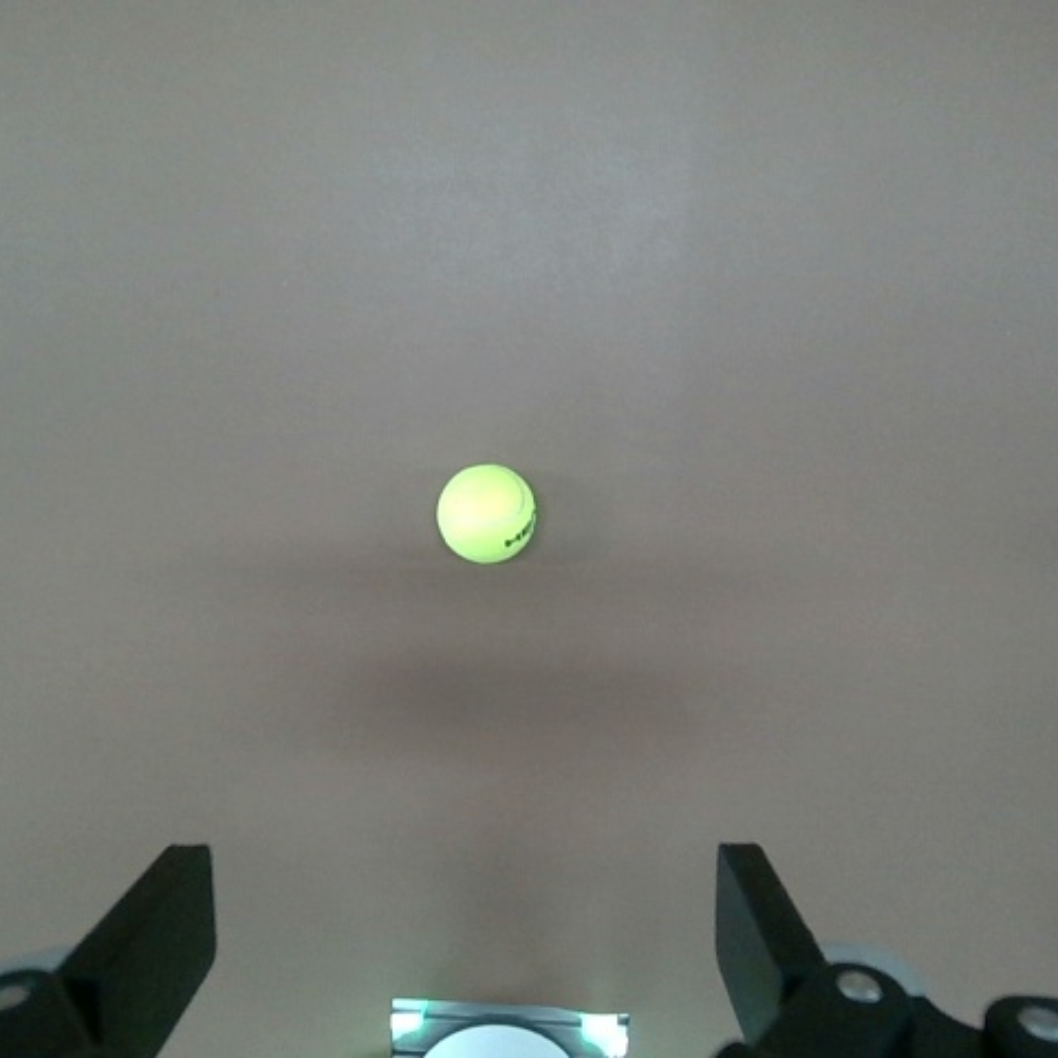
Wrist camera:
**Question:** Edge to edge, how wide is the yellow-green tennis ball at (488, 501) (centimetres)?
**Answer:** It's about 6 centimetres across.

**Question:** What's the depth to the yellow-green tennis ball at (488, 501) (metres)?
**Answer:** It's roughly 0.55 metres from the lens.

